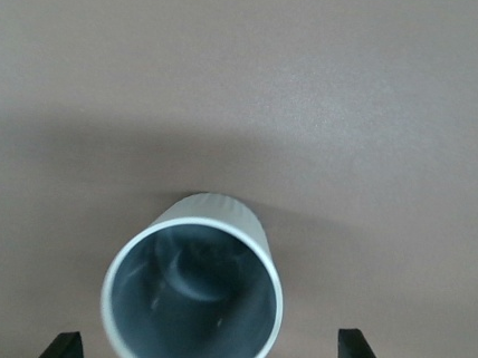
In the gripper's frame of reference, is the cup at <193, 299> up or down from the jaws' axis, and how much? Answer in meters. 0.027 m down.
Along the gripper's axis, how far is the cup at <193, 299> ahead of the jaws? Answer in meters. 0.107 m.
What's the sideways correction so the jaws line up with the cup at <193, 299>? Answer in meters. 0.017 m left.
